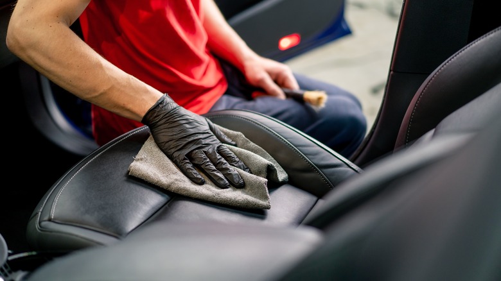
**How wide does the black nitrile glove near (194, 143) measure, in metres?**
0.09 m

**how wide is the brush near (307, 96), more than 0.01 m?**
yes

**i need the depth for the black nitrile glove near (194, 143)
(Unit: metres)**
1.28 m

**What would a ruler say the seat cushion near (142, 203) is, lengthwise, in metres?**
0.50 m

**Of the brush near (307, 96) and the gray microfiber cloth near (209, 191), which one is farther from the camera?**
the brush

